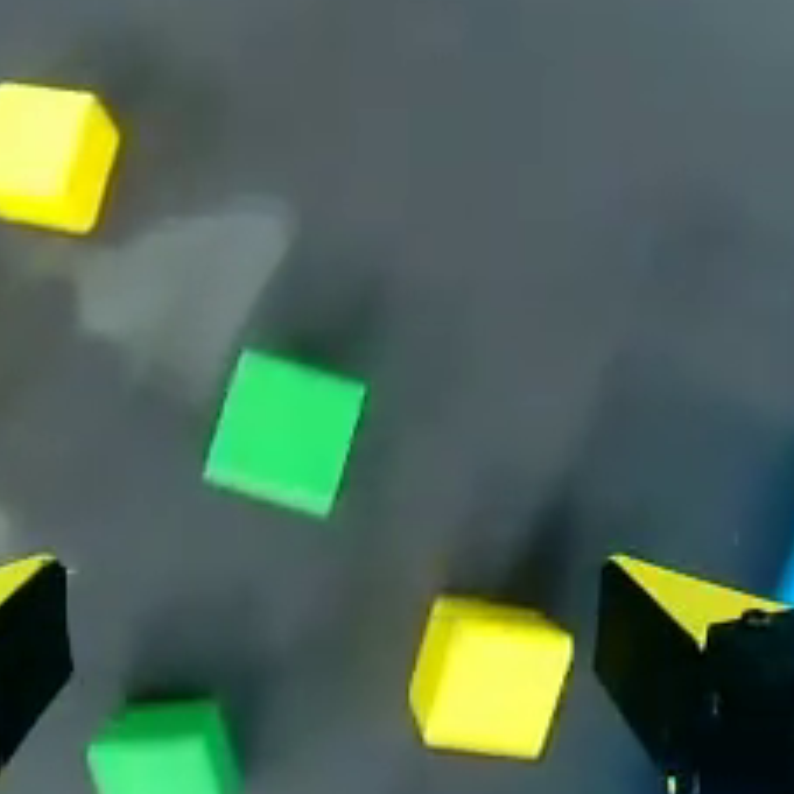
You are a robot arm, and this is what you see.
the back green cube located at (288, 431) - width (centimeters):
3
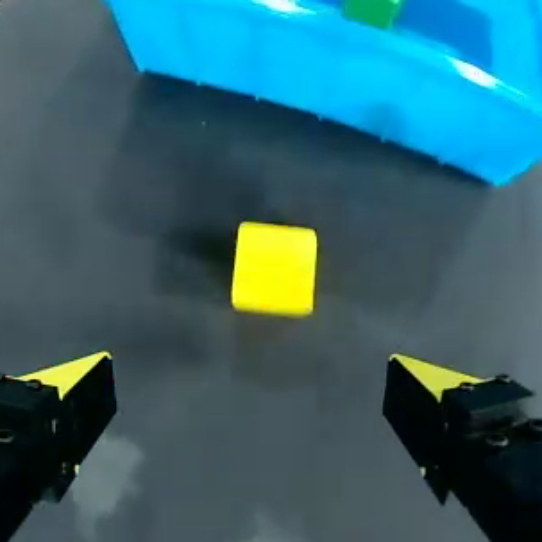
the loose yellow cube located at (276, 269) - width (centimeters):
3
